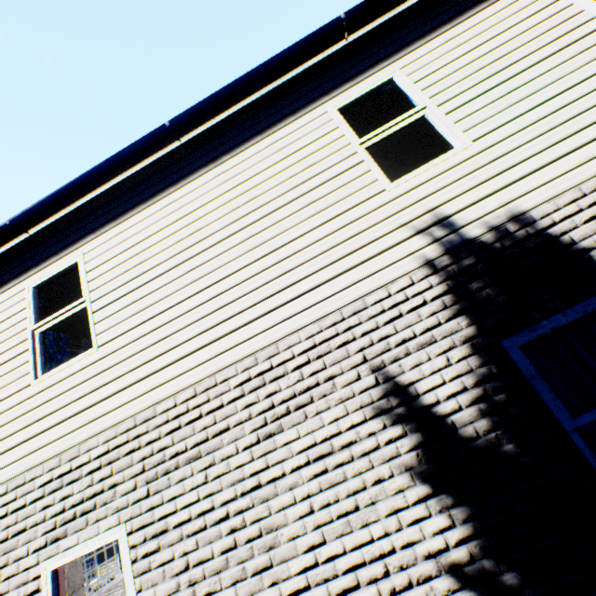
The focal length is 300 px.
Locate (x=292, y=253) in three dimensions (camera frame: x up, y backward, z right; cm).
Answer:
(51, -344, -6)

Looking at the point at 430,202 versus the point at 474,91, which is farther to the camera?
the point at 474,91

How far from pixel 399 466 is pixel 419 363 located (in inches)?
35.0

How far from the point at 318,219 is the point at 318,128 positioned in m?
1.39

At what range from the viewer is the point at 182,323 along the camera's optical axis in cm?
353

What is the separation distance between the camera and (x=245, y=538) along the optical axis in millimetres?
2664

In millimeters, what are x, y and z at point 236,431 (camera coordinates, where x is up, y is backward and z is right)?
(-1336, -2979, -619)

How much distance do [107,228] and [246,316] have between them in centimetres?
272

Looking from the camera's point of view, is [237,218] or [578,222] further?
[237,218]

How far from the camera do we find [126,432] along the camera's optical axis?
328 cm

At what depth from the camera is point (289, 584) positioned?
2.48m

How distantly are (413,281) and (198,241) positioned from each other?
265 cm

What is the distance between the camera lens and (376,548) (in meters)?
2.40

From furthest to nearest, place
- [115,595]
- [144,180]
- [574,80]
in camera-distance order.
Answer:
1. [115,595]
2. [144,180]
3. [574,80]

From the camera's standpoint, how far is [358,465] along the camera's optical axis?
8.58ft

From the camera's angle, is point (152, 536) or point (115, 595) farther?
point (115, 595)

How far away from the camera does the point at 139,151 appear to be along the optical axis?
4.13 m

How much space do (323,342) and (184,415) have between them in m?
1.67

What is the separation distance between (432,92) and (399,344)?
3.12m

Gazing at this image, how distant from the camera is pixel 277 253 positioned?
3.49 m

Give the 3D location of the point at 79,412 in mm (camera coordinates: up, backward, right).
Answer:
(-1347, -3518, -2578)

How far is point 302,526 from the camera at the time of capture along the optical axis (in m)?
2.58

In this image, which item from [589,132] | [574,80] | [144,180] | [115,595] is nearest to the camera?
[589,132]
